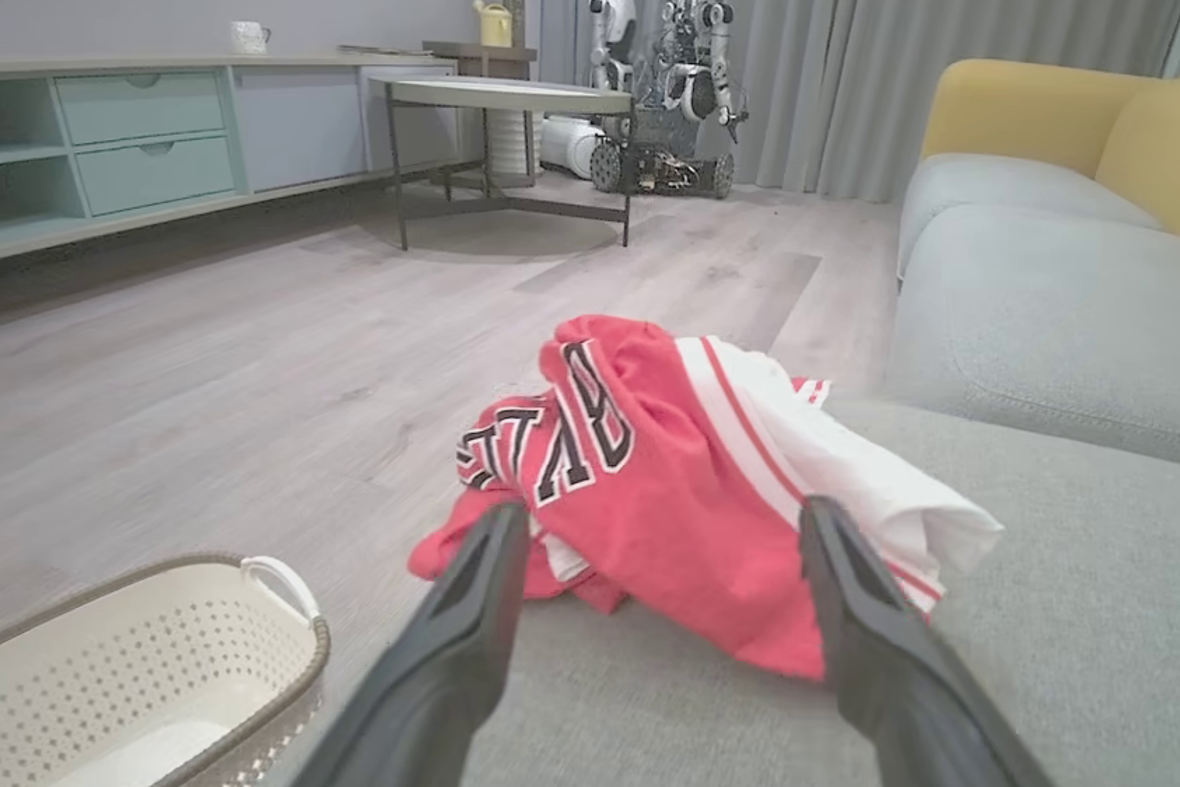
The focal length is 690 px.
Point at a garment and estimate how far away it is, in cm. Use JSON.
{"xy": [671, 486], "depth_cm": 26.5}
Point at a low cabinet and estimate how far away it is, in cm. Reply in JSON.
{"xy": [42, 167], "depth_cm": 147.0}
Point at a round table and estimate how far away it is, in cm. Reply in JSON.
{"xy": [504, 104], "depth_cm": 187.1}
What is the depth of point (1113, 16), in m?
2.98
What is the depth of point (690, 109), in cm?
325.4
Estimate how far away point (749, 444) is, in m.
0.28
